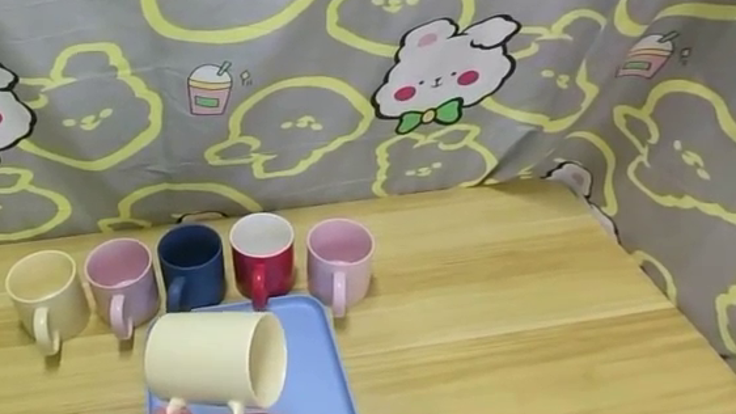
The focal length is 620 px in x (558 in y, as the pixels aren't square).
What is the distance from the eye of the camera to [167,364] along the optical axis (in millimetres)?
502

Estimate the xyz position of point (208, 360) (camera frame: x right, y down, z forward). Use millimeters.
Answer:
(-126, 132, 497)

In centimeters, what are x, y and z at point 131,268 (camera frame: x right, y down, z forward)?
(-28.2, 8.4, 72.6)

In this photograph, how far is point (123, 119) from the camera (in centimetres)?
71.1

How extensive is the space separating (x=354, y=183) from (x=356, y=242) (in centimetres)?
16.6

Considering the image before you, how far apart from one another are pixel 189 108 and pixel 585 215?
593 mm

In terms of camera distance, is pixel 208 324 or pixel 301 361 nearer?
pixel 208 324

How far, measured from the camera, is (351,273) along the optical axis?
29.76 inches

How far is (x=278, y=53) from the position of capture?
70.9 centimetres

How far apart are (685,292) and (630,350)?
0.358 ft

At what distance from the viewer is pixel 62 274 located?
684mm

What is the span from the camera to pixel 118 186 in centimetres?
78.9

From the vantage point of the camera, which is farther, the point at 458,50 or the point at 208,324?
the point at 458,50

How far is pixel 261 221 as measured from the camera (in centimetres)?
76.7

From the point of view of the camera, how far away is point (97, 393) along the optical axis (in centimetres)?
69.7

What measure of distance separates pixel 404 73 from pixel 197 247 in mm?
361

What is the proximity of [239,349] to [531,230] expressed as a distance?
55.5cm

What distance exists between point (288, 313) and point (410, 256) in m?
0.191

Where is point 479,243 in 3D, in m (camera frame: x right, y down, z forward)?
(0.146, 0.050, 0.907)

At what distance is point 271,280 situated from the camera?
2.546 feet
